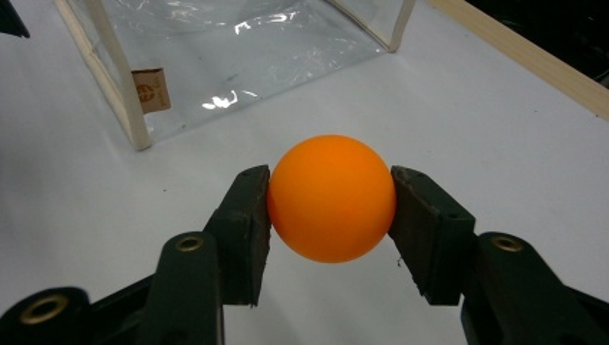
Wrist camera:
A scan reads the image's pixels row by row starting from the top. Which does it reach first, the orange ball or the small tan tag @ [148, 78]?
the small tan tag

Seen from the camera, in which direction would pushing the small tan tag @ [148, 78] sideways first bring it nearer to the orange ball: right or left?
right

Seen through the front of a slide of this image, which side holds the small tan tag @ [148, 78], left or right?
left

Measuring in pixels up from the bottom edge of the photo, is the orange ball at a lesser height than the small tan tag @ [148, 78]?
yes

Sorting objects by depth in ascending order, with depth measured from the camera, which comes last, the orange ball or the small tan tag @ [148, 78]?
the small tan tag

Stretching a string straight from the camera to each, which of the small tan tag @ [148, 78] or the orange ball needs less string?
the orange ball

